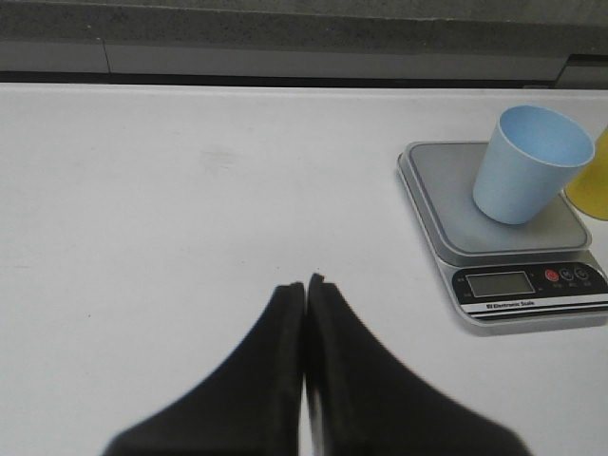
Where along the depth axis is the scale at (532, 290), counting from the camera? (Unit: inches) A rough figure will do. 15
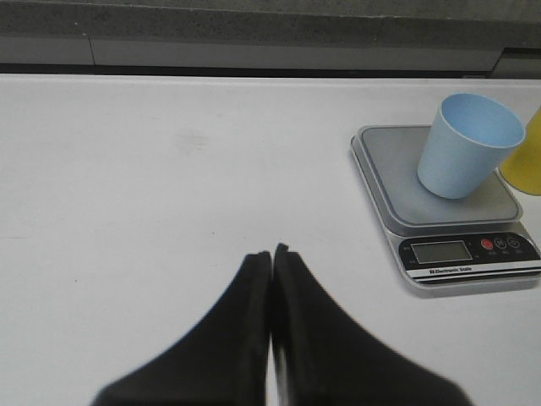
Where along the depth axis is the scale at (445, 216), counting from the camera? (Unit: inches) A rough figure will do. 16
